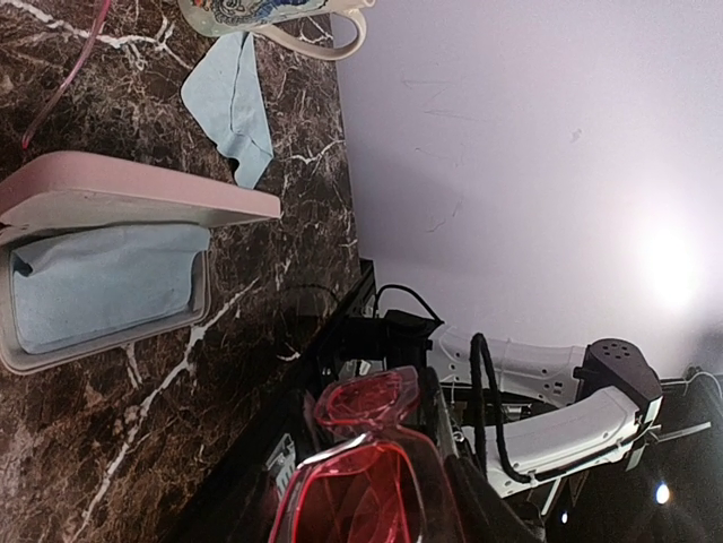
<question>in my own camera frame should I move up or down so I'm pointing straight at the patterned mug at 211,17
Use a full sentence.</question>
<answer>Aiming the end effector at the patterned mug at 211,17 requires, in the camera image, a move up.</answer>
<question>left or right to line up w/ the patterned mug at 211,17? Use a full sentence.</question>
<answer>Horizontally, the patterned mug at 211,17 is offset from the gripper to the left.</answer>
<question>How much reach is still needed along the approach axis to get level with the patterned mug at 211,17? [inches] Use a full sentence.</question>
<answer>Ignoring sideways offset, the patterned mug at 211,17 is ahead of the fingertips along the tool axis by 9.2in.</answer>
